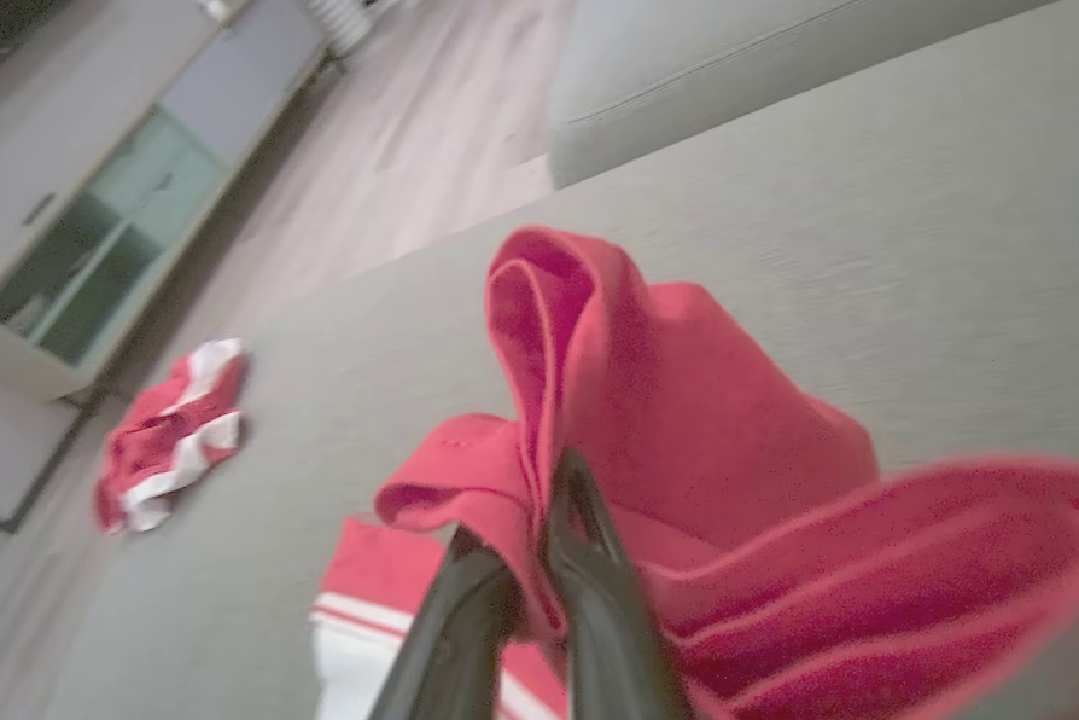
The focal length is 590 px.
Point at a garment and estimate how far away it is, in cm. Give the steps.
Location: (170, 440)
Opposite edges: (95, 511), (243, 368)
Span in the image = sqrt((243 - 95)^2 + (511 - 368)^2) = 206 px
Actual span ≈ 19.1 cm
Distance = focal length * actual span / span in the image = 590 * 19.1 / 206 = 54.7 cm
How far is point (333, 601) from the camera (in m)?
0.304
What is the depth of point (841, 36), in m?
0.467
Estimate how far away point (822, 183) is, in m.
0.299
